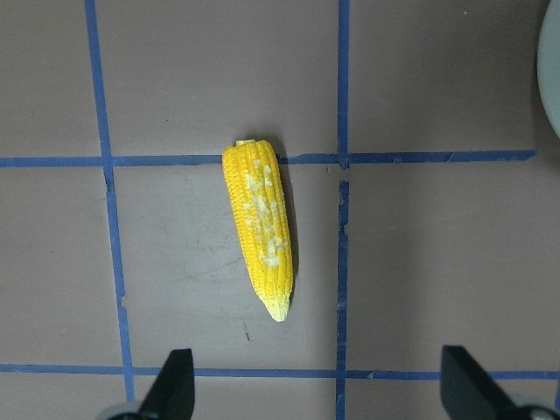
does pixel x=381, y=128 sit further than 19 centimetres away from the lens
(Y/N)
Y
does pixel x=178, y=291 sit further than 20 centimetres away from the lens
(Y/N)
Y
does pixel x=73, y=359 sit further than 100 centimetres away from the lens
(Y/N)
N
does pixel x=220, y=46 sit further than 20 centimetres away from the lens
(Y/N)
Y
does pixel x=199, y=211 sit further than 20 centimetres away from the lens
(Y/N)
Y
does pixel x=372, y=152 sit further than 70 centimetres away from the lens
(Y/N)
N
